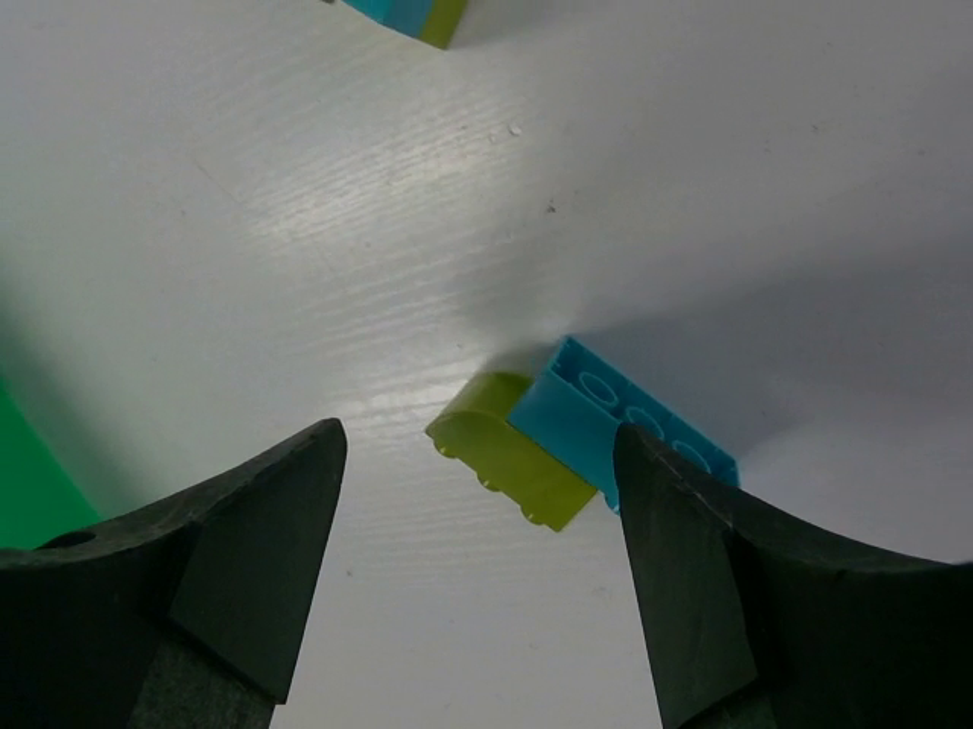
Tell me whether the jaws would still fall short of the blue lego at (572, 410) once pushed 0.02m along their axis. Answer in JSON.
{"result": false}
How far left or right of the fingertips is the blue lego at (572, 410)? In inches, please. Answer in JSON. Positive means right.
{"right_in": 1.0}
